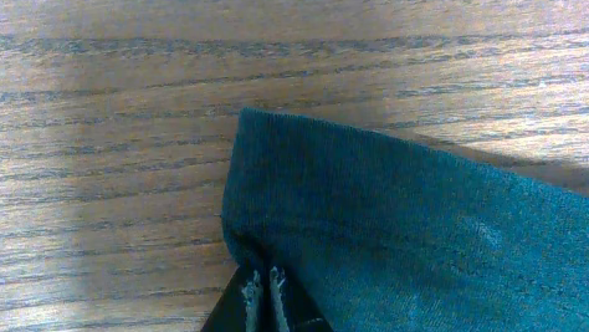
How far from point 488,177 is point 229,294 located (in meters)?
0.064

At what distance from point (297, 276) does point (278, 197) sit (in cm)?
2.0

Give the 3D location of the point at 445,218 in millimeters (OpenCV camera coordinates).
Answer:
(35, 12, 98)

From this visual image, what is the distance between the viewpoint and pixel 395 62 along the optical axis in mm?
93

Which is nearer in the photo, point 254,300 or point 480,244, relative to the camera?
point 254,300

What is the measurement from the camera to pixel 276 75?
0.300 ft

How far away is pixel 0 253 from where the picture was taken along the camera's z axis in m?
0.092

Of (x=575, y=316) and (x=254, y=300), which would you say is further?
(x=575, y=316)

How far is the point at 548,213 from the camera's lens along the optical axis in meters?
0.099

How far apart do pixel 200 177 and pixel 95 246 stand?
0.031 m

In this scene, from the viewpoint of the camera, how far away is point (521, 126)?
0.320 feet

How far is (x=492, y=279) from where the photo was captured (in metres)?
0.102

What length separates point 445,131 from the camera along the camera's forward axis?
96 millimetres

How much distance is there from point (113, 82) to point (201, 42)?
22mm

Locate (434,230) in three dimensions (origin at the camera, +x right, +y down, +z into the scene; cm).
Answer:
(3.3, 1.5, 9.9)

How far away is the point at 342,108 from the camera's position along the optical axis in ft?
0.308

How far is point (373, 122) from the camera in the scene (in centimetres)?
9.5

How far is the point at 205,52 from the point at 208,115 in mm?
14

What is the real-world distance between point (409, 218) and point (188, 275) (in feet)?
0.178

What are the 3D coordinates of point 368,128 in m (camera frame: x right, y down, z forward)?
(0.017, -0.009, 0.095)
